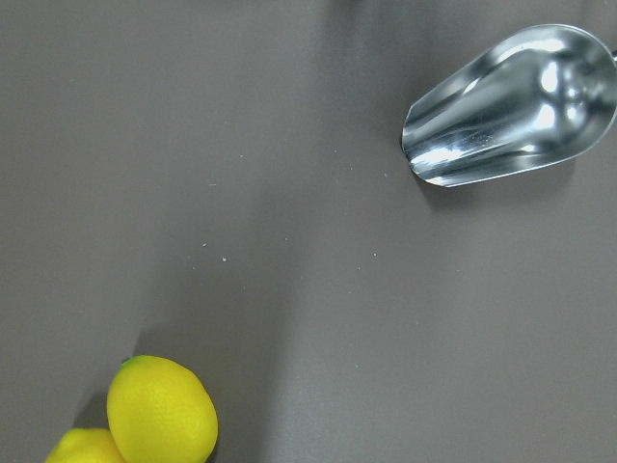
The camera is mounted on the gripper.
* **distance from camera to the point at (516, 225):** 13.5 inches
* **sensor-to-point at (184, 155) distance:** 14.0 inches
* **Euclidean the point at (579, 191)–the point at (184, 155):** 12.2 inches
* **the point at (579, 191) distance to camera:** 13.5 inches
